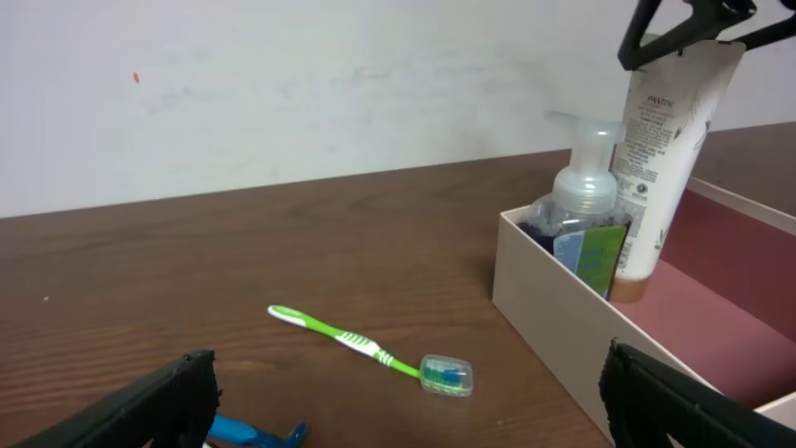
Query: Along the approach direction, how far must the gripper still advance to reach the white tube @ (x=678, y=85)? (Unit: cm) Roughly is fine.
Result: Around 20cm forward.
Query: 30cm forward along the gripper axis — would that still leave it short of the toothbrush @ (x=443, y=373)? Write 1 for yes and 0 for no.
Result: 0
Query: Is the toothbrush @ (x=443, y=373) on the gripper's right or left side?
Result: Right, judging by the image.
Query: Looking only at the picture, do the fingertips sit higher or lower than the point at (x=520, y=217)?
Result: The fingertips are lower in the picture.
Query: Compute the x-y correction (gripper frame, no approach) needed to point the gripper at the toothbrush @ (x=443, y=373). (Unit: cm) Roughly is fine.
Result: Move 3cm right and 14cm down.
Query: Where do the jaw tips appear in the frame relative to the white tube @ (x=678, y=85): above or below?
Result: In the frame, the jaw tips are below the white tube @ (x=678, y=85).
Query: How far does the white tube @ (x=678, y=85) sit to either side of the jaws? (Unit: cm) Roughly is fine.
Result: 18cm right, approximately.
